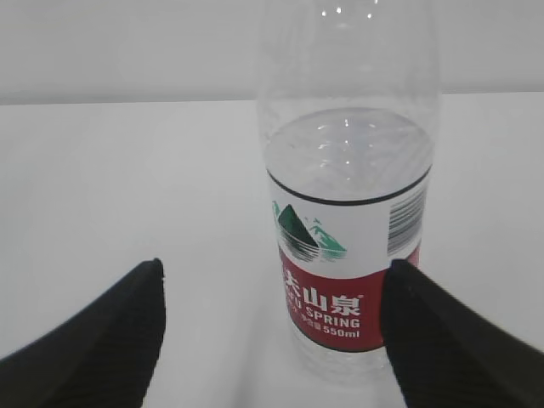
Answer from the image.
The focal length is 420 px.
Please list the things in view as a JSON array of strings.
["clear plastic bottle", "pale surface", "dark gripper fingers"]
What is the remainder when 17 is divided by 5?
The remainder is 2.
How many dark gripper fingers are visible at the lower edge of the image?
Two dark gripper fingers are visible.
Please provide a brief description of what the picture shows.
A clear plastic bottle with a red and white label stands upright on a pale surface, with dark gripper fingers reaching in from below.
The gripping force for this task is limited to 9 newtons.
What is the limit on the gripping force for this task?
The gripping force is limited to 9 newtons.
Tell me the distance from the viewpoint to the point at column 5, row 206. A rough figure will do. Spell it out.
fifteen inches
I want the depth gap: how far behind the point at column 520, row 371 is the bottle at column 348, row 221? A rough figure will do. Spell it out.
three inches
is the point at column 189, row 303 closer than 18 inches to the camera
yep
